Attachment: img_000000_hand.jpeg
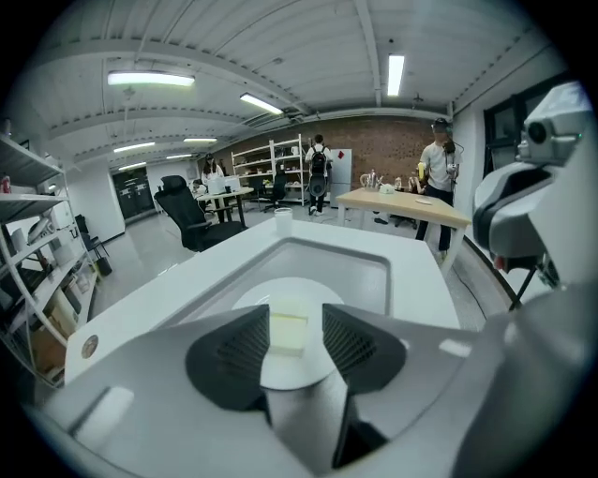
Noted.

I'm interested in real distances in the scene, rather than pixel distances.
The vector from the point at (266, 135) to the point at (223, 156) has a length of 8 ft.
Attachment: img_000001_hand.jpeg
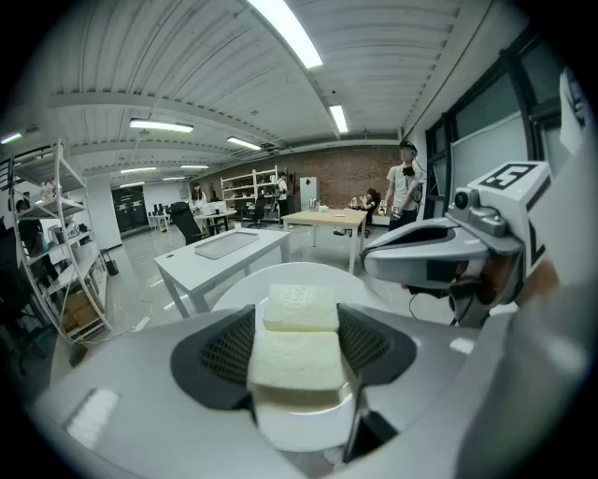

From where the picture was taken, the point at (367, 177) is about 11 ft away.
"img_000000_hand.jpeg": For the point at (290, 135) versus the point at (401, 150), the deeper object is the point at (290, 135).
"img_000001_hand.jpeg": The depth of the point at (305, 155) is 12 ft.
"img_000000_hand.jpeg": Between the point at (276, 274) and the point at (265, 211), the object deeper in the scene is the point at (265, 211).
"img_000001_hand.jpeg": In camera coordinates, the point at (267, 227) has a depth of 13 ft.
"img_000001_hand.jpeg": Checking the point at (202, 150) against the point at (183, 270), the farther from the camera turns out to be the point at (202, 150).
